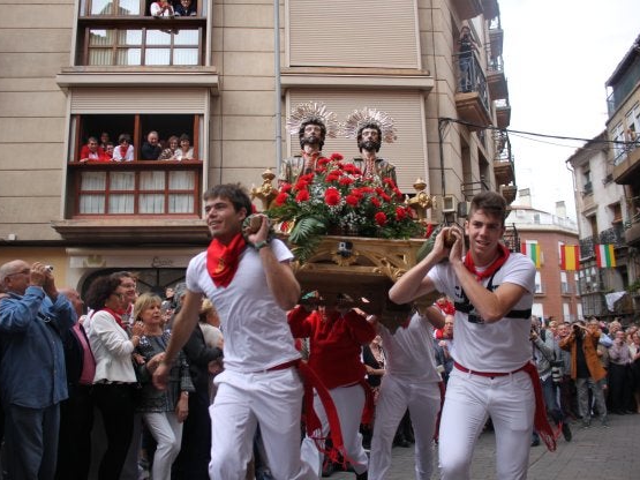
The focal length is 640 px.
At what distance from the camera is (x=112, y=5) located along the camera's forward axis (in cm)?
1636

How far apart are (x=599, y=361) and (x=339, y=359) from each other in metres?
9.84

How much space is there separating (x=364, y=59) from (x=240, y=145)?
13.0 ft

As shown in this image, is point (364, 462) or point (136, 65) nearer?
point (364, 462)

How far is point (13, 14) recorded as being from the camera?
16.3m

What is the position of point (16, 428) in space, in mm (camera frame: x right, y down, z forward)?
(-2476, 1539, 5177)

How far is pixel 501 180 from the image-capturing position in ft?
83.1

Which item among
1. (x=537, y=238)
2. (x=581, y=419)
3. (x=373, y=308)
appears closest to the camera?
(x=373, y=308)

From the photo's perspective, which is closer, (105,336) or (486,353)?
(486,353)

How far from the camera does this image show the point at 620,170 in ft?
111

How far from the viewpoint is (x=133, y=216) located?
50.0 ft

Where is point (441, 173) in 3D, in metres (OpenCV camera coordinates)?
(3.16, -1.73, 16.73)

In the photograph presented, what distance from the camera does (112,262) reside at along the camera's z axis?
50.4 feet

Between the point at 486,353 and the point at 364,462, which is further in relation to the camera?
the point at 364,462

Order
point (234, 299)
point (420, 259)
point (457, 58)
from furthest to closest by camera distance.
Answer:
point (457, 58)
point (420, 259)
point (234, 299)

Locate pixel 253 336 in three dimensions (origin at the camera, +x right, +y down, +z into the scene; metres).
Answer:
(-0.41, 0.58, 3.87)

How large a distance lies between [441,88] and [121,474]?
14.0 m

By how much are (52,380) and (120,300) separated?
1.15m

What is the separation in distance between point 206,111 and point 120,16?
341 centimetres

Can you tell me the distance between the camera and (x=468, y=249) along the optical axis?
430 cm

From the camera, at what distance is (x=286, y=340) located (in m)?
3.98

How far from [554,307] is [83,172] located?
154 feet

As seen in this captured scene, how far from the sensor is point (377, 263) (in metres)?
4.84
